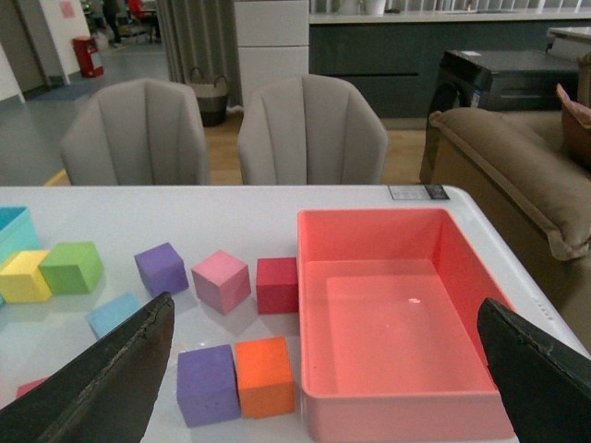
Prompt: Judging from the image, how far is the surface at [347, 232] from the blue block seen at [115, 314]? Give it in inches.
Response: ~14.6 inches.

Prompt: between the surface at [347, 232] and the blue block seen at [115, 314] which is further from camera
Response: The surface at [347, 232].

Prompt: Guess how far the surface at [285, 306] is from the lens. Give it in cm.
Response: ~54.8 centimeters.

